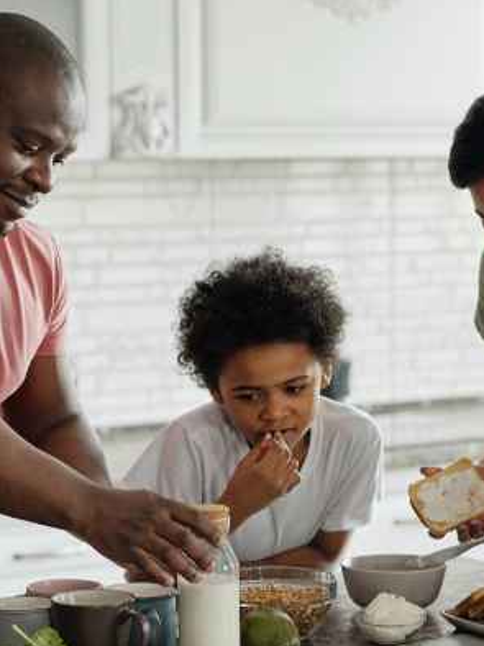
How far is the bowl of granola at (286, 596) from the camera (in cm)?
240.6
